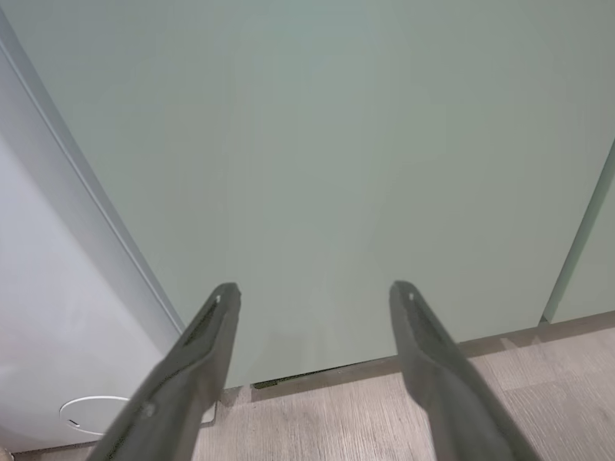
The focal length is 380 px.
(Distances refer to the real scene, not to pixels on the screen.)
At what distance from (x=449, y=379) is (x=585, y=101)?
32.0 cm

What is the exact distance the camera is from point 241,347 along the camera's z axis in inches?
16.72

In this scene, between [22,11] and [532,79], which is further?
[532,79]

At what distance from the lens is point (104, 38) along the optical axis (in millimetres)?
231

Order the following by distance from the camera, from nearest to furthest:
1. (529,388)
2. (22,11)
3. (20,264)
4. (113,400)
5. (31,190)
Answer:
(22,11), (31,190), (20,264), (113,400), (529,388)

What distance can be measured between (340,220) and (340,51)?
0.13 m

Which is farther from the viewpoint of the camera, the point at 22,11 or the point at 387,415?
the point at 387,415

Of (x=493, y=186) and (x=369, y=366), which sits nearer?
(x=493, y=186)

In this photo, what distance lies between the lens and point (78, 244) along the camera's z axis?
0.30 meters

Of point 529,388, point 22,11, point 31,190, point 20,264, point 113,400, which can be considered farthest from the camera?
point 529,388

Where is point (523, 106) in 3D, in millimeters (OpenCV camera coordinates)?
(165, -95, 291)

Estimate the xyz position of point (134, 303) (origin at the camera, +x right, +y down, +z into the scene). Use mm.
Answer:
(-163, 70, 352)

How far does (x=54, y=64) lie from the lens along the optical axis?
0.23 m

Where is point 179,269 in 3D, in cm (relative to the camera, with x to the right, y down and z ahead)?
(-11.6, 3.6, 34.3)

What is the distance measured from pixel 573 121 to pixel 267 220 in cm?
26.2

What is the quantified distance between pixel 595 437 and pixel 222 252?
1.673ft

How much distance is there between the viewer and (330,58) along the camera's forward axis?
0.831ft

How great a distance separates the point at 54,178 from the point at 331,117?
0.20 m

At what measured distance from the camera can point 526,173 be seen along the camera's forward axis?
0.33 m

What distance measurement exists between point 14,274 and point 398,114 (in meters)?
0.33

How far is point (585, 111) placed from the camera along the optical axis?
0.30 metres

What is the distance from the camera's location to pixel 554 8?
0.25 metres

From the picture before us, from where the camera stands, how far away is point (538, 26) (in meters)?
0.26
